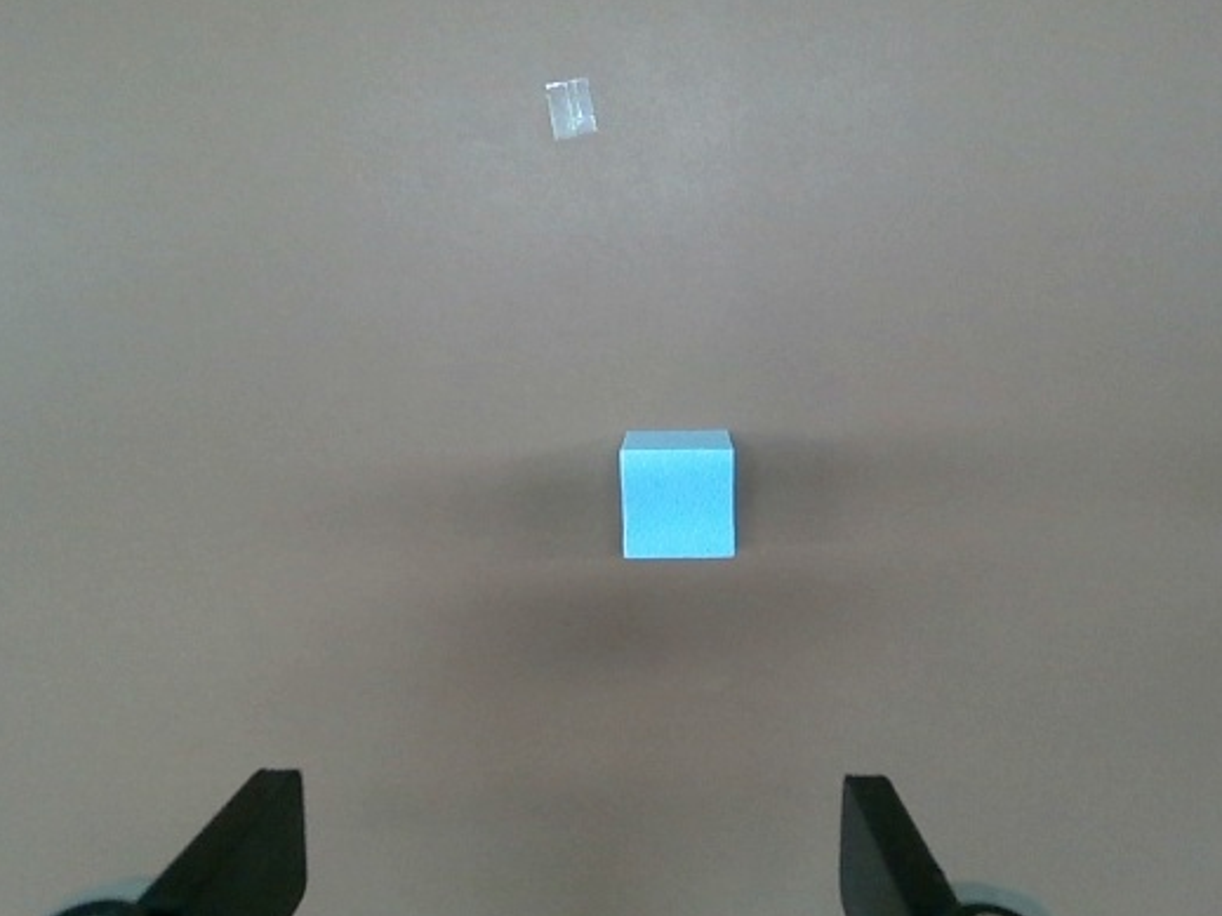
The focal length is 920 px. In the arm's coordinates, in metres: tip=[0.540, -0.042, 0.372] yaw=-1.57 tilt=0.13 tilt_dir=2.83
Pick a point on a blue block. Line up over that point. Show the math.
Blue block: pixel (676, 472)
Spot straight below the gripper: (642, 416)
Offset right in the image ≈ 0.019 m
Offset up in the image ≈ -0.019 m
Image right, in the arm's axes = (cos(yaw), sin(yaw)) = (cos(-1.57), sin(-1.57)) = (0.001, -1.000)
Image up, in the arm's axes = (-sin(yaw), cos(yaw)) = (1.000, 0.001)
Move = offset right × image right + offset up × image up = 0.019 × (0.001, -1.000) + (-0.019) × (1.000, 0.001) = (-0.019, -0.019) m
Target = tip + move = (0.540, -0.042) + (-0.019, -0.019) = (0.521, -0.061) m
Length of the move = √((-0.019)² + (-0.019)²) = 0.027 m
Lined up before the move (within 0.02 m)? 0.027 ≥ 0.02, so no
